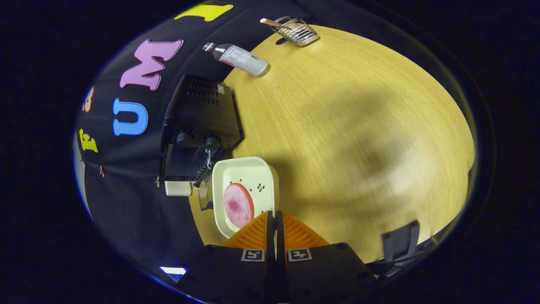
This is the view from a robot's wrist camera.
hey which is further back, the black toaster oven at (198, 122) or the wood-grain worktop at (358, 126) black toaster oven
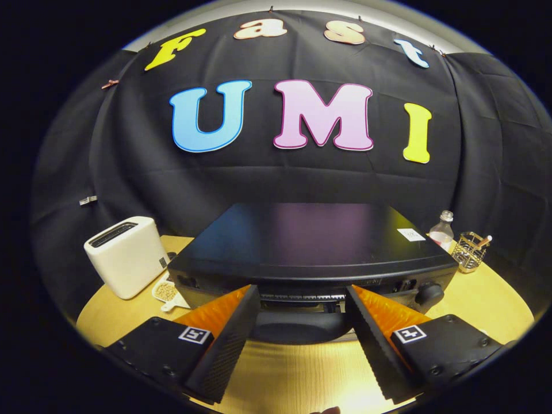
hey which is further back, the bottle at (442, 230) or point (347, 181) point (347, 181)
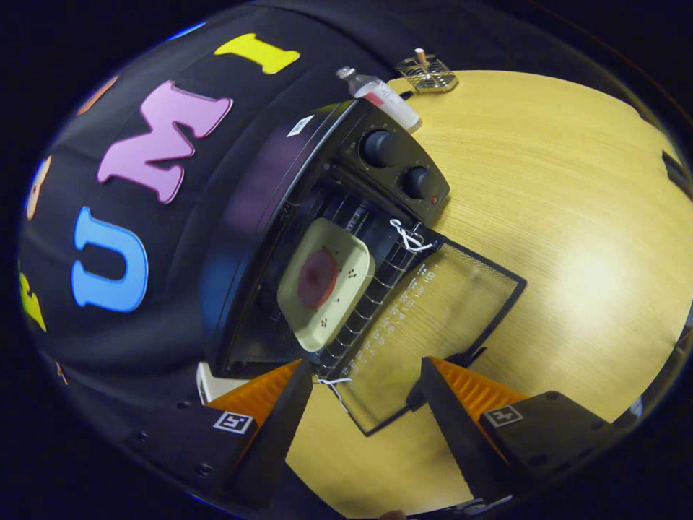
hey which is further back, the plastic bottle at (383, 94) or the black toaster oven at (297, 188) plastic bottle
